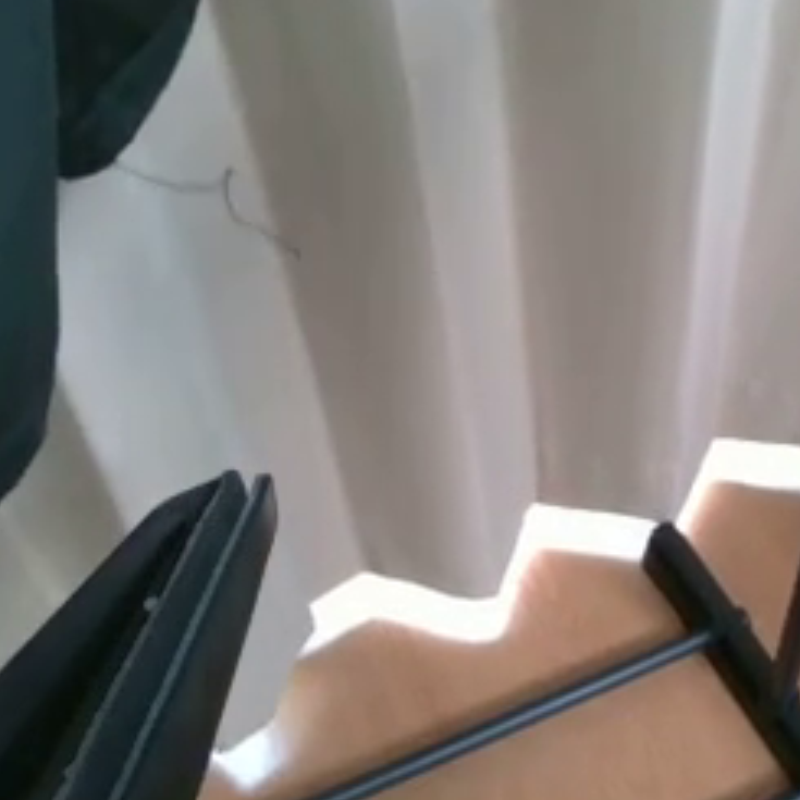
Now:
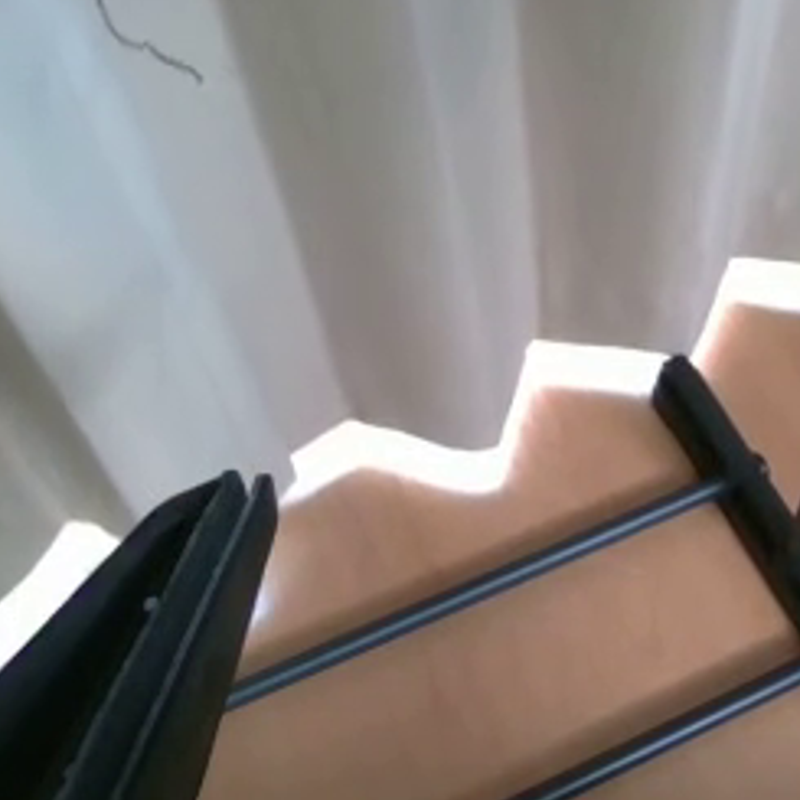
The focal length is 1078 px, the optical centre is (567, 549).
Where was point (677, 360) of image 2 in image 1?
[665, 526]
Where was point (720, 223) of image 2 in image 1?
[698, 403]
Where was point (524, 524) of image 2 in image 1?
[524, 675]
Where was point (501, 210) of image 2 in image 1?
[506, 390]
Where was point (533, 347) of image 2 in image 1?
[532, 510]
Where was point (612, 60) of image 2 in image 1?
[600, 264]
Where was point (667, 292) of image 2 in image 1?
[653, 463]
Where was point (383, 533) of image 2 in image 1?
[394, 683]
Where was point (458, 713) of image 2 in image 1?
out of view
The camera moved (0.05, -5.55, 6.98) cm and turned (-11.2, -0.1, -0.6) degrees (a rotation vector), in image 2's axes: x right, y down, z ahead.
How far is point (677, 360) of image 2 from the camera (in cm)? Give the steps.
Same point in image 1: (665, 526)
Lens distortion: small
With the camera's turn undone = (665, 526) rotated by (11.2, 0.1, 0.6) degrees = (671, 313)
Parallax in y = 313 - 360 = -47 px
Pixels from centre = 313 - 549 = -236 px
Depth = (focal length * move down - pixels from centre * move ahead) / parallax = (1078 * (-5.55) - (-236) * 6.98) / (-47) = (-5982.9 - (-1647.28)) / (-47) = -4335.62 / (-47) = 92.2 cm
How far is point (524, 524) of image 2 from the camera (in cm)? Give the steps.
Same point in image 1: (524, 675)
Lens distortion: small
With the camera's turn undone = (524, 675) rotated by (11.2, 0.1, 0.6) degrees = (526, 463)
Parallax in y = 463 - 524 = -61 px
Pixels from centre = 463 - 549 = -86 px
Depth = (focal length * move down - pixels from centre * move ahead) / parallax = (1078 * (-5.55) - (-86) * 6.98) / (-61) = (-5982.9 - (-600.28)) / (-61) = -5382.62 / (-61) = 88.2 cm
